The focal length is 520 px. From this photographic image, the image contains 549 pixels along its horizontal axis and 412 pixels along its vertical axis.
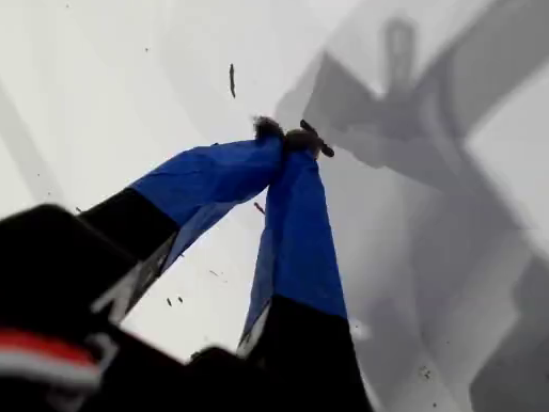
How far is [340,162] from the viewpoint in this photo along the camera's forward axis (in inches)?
6.22

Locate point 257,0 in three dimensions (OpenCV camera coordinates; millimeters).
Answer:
(-5, -61, 154)

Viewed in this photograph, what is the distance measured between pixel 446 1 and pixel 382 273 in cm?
8.2

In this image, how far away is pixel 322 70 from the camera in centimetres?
14.8

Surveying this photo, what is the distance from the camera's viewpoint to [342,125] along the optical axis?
0.499ft

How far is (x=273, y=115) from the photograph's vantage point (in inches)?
6.55

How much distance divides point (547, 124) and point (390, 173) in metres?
0.043

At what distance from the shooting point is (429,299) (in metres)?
0.158

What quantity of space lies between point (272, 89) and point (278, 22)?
20mm

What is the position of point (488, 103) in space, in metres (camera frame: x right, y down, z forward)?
(0.050, -0.024, 0.123)

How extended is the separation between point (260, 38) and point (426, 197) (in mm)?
69

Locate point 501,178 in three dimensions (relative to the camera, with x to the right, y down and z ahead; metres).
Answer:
(0.056, -0.007, 0.129)

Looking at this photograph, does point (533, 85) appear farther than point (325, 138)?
No

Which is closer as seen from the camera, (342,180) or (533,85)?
(533,85)

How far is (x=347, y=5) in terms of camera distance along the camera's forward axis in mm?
136

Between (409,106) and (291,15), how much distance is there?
4.3 cm

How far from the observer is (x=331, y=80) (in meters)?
0.148

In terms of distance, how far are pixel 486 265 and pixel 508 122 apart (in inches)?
1.60

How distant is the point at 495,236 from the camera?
13.7 centimetres

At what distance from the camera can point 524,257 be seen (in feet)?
0.440

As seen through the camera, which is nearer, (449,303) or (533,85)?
(533,85)
